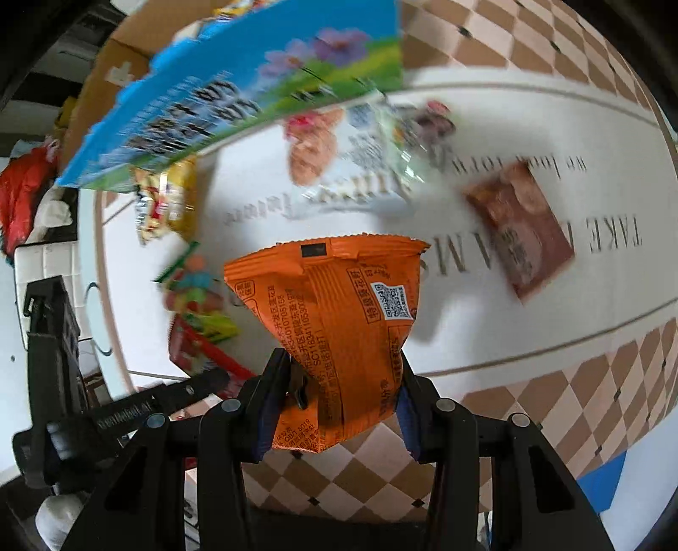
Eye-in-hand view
Is there an orange snack packet in view?

Yes

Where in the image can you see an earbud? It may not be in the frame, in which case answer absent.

absent

What's the distance to the brown packet at [521, 229] from the camera position? Answer in a sentence. It may not be in the frame, in which case answer absent.

The distance between the lens and the brown packet at [521, 229] is 16.8 centimetres.

